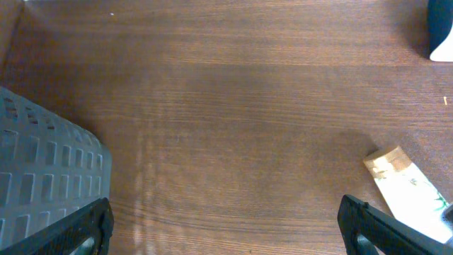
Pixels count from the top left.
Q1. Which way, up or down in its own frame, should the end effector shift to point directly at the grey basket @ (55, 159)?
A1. Down.

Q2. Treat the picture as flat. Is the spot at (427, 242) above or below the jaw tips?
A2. Below.

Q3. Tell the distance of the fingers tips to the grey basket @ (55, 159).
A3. 23.6 centimetres.

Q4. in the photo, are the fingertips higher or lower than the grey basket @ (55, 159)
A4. Lower.

